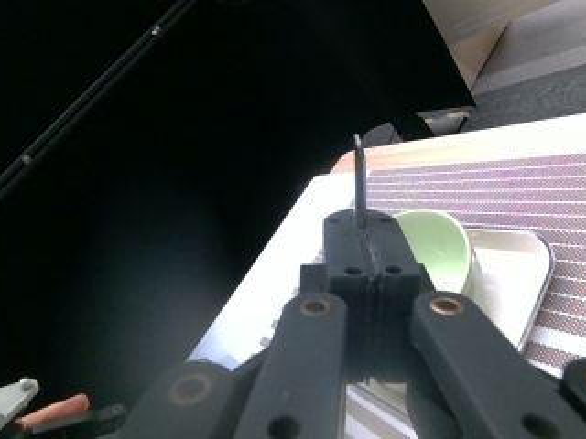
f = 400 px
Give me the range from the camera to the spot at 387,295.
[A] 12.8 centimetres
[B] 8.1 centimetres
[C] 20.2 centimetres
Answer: [B] 8.1 centimetres
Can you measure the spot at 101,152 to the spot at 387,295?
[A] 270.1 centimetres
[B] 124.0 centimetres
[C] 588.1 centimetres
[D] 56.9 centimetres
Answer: [B] 124.0 centimetres
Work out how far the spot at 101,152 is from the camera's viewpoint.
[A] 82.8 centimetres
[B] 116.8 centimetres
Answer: [B] 116.8 centimetres
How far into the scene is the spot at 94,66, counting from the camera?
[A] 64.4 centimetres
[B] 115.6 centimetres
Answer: [B] 115.6 centimetres
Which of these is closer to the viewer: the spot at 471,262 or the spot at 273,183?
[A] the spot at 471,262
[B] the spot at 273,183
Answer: [A] the spot at 471,262
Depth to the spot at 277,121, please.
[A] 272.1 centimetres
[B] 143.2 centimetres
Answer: [B] 143.2 centimetres
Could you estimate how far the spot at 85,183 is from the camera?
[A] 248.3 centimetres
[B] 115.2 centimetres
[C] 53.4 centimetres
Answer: [B] 115.2 centimetres
